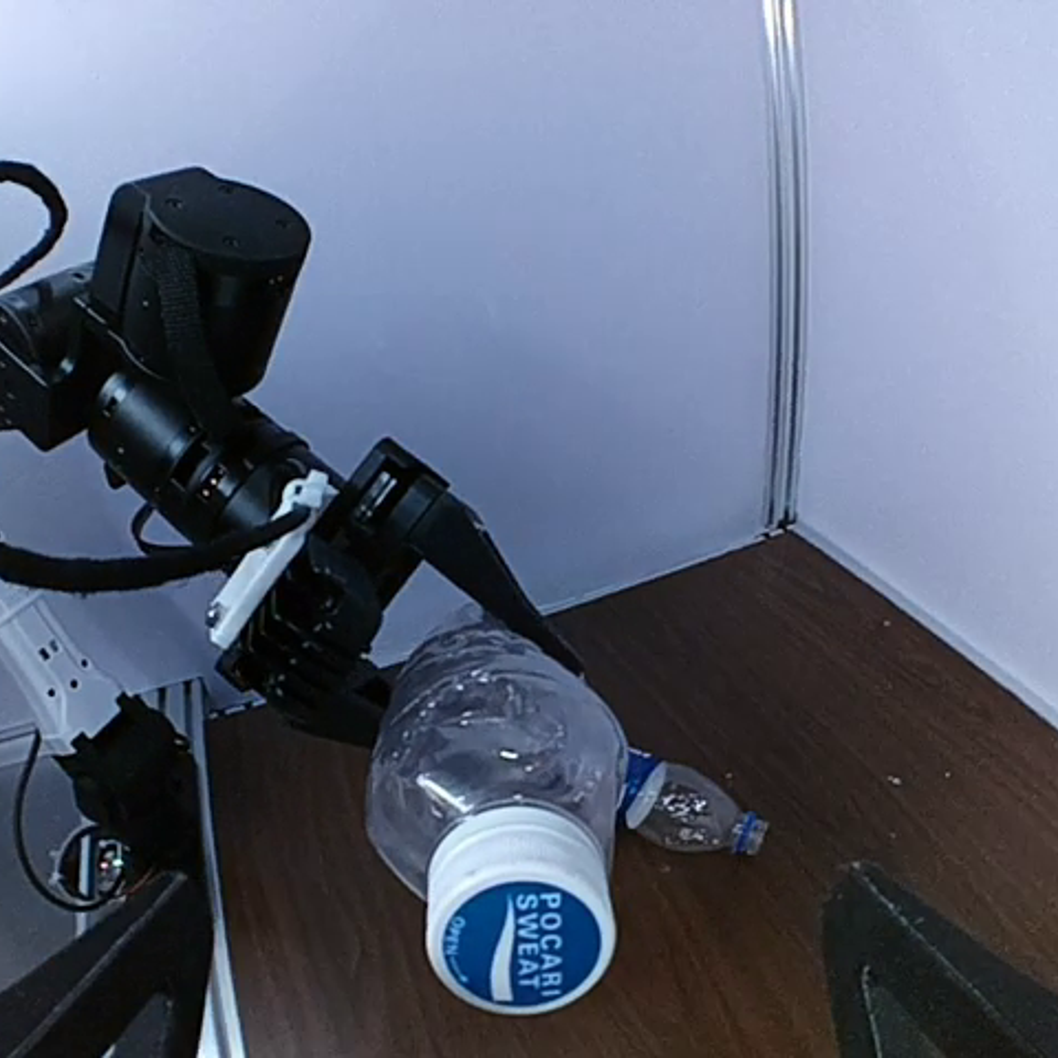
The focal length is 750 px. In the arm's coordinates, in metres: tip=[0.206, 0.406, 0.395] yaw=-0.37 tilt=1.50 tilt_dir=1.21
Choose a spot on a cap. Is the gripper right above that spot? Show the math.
Cap: at (521, 929)
Where the gripper would land: (538, 1000)
Gap right in the picture ≈ -0.001 m
Gap up in the picture ≈ 0.008 m
Picture right, in the arm's axes = (cos(yaw), sin(yaw)) = (cos(-0.37), sin(-0.37)) = (0.932, -0.362)
Picture up, in the arm's axes = (-sin(yaw), cos(yaw)) = (0.362, 0.932)
Move = gap right * picture right + gap up * picture up = -0.001 * (0.932, -0.362) + 0.008 * (0.362, 0.932) = (0.002, 0.008) m
New position = tip + move = (0.206, 0.406) + (0.002, 0.008) = (0.208, 0.414) m
Length of the move = sqrt(0.002^2 + 0.008^2) = 0.008 m
Lined up (within 0.02 m)? 0.008 < 0.02, so yes
